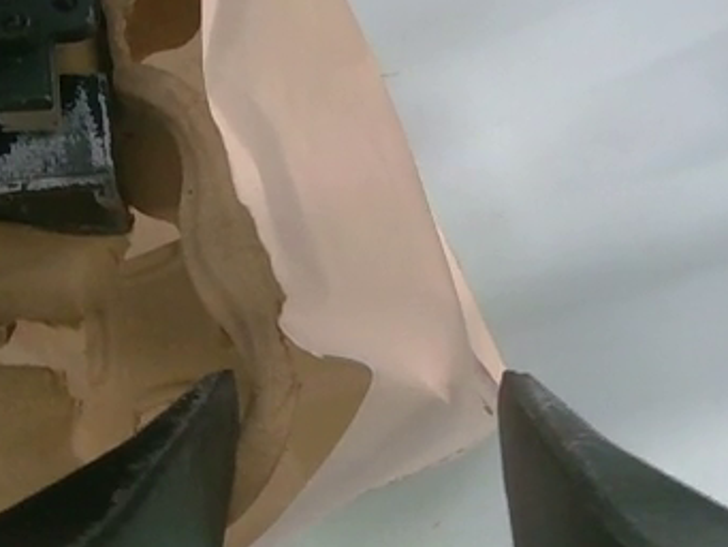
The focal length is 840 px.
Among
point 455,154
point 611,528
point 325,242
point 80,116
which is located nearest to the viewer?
point 611,528

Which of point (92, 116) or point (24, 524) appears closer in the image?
point (24, 524)

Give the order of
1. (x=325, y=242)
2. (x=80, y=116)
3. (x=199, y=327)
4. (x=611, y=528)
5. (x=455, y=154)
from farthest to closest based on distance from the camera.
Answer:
(x=455, y=154) → (x=199, y=327) → (x=325, y=242) → (x=80, y=116) → (x=611, y=528)

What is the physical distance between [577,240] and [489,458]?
0.11 m

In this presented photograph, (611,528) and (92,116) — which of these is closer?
(611,528)

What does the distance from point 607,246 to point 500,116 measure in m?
0.08

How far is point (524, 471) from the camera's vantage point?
0.12 metres

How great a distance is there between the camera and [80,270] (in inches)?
8.21

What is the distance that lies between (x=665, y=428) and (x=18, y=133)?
1.013 ft

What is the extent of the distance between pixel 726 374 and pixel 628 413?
45 mm

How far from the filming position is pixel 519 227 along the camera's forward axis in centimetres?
39.2

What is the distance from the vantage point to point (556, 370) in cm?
38.1

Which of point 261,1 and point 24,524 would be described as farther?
point 261,1

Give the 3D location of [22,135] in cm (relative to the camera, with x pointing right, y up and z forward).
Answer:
(-5.6, 2.3, 13.7)

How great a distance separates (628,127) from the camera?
378 mm

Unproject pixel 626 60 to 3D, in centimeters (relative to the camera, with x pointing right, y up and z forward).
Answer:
(12.3, 9.8, 38.0)

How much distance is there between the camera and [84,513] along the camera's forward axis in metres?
0.08

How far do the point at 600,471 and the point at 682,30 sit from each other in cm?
33.4

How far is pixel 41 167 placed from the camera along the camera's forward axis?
0.14 meters

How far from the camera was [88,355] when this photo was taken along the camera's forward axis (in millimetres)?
210

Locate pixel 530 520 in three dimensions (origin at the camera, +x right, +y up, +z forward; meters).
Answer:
(0.023, -0.034, 0.115)

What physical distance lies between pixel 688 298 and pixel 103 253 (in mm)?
259

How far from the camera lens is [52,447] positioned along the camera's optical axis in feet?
0.66
